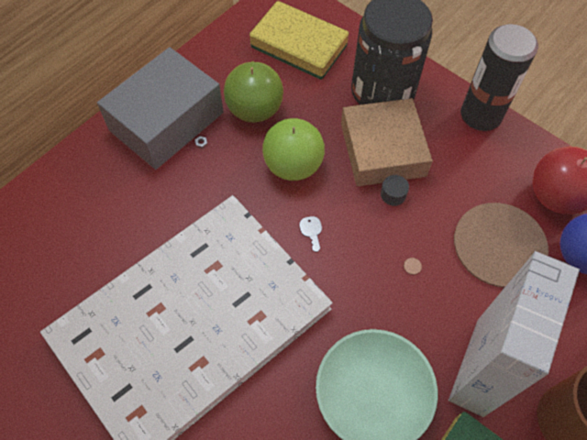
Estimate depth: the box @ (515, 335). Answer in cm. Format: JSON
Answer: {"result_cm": 47.8}
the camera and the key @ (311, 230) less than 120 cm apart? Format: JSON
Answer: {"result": true}
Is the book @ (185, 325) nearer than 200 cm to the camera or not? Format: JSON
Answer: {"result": true}
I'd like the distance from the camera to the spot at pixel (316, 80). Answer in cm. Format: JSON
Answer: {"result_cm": 81.7}
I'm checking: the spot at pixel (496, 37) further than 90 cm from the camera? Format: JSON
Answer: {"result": false}
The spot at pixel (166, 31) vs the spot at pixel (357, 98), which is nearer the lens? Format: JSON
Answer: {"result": "spot at pixel (357, 98)"}
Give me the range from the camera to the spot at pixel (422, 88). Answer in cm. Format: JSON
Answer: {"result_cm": 81.2}
